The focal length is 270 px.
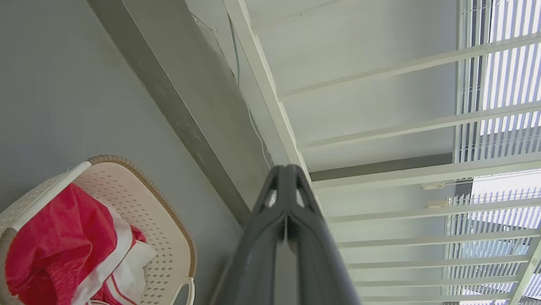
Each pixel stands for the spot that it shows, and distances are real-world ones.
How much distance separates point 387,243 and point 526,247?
0.542 m

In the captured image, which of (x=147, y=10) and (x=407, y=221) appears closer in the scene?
(x=147, y=10)

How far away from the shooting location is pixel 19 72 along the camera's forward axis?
402 millimetres

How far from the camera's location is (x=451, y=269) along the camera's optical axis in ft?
3.847

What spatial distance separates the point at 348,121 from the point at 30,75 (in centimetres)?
95.1

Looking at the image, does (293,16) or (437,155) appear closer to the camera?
(293,16)

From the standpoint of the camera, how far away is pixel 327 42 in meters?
0.881

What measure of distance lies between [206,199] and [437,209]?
32.92 inches

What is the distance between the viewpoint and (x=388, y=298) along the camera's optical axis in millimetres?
1343

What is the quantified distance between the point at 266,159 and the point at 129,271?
2.189ft

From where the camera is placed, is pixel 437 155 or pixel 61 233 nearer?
pixel 61 233

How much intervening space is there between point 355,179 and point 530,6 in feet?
2.166

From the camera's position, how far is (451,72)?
2.874 ft

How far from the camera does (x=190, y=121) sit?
681mm

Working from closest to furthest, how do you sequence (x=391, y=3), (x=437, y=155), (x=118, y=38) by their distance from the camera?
(x=118, y=38) → (x=391, y=3) → (x=437, y=155)

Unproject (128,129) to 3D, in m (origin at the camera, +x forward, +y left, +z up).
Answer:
(0.574, 0.303, 0.050)

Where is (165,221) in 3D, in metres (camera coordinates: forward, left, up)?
(0.478, 0.187, -0.123)

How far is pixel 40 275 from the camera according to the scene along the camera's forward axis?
1.118ft

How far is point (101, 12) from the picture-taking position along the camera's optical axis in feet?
1.766

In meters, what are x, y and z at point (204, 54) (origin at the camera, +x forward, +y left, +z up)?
(0.783, 0.190, 0.283)

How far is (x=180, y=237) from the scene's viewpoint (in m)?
0.492

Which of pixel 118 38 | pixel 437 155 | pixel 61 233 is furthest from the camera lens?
pixel 437 155

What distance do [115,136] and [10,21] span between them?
237mm
